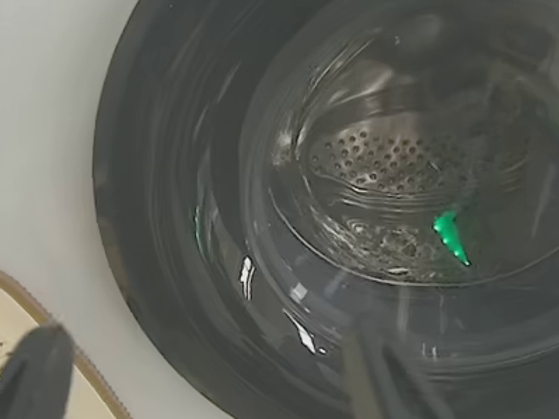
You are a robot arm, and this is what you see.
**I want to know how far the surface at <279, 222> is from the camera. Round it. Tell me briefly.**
Looks like 53 cm.

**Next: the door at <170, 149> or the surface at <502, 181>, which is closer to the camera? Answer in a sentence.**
It's the door at <170, 149>.

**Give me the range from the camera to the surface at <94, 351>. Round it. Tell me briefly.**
About 59 cm from the camera.

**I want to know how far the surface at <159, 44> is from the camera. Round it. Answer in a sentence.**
The camera is 39 cm from the surface at <159, 44>.

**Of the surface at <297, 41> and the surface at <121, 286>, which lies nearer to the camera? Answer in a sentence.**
The surface at <297, 41> is closest.

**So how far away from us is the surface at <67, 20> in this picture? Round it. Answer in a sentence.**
That's 42 cm.

